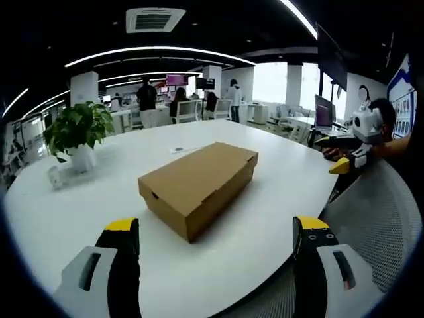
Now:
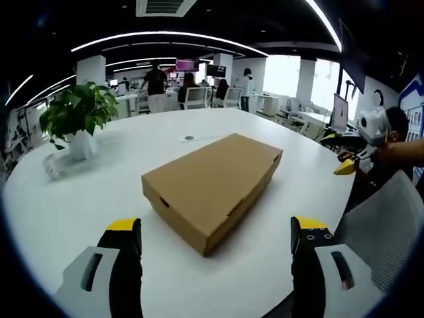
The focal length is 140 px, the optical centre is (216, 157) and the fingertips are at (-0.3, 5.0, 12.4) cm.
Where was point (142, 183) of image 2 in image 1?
[138, 185]
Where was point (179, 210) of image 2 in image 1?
[165, 199]
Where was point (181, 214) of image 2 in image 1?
[166, 202]
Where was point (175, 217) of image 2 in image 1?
[163, 207]
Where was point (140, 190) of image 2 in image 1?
[137, 191]
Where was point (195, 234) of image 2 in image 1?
[177, 218]
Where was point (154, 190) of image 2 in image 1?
[148, 188]
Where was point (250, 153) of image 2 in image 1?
[226, 157]
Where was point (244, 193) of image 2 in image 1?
[217, 186]
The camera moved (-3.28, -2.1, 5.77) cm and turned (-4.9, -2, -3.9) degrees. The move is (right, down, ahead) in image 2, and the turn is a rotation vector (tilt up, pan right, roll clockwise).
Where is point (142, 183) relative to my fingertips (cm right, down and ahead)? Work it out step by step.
Same point in image 1: (138, 185)
Lens distortion: noticeable, but triangulation still works here
Without the rotation = (138, 185) rotated by (4.9, 2, 3.9) degrees = (144, 167)
Parallax in y = 167 - 183 = -16 px
Pixels from centre = 167 - 157 = 10 px
Depth = (focal length · move down - pixels from centre · move ahead) / parallax = (140 · (-2.1) - 10 · 5.77) / (-16) = (-294 - 57.7) / (-16) = -351.7 / (-16) = 22.0 cm
Right of the camera ≈ -13.0 cm
Down from the camera ≈ 4.6 cm
Offset = (right, down, depth) - fingertips = (-13.0, 4.6, 22.0) - (-0.3, 5.0, 12.4) = (-12.7, -0.4, 9.6) cm
Would closing now pinch that exact spot? no
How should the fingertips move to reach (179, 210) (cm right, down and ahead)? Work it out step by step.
Same point in image 1: (165, 199)
Lens distortion: small
Without the rotation = (165, 199) rotated by (4.9, 2, 3.9) degrees = (169, 183)
Parallax in y = 183 - 210 = -27 px
Pixels from centre = 183 - 157 = 26 px
Depth = (focal length · move down - pixels from centre · move ahead) / parallax = (140 · (-2.1) - 26 · 5.77) / (-27) = (-294 - 150.02) / (-27) = -444.02 / (-27) = 16.4 cm
Right of the camera ≈ -4.7 cm
Down from the camera ≈ 6.6 cm
Offset = (right, down, depth) - fingertips = (-4.7, 6.6, 16.4) - (-0.3, 5.0, 12.4) = (-4.4, 1.6, 4.0) cm
Would closing now pinch that exact spot? no
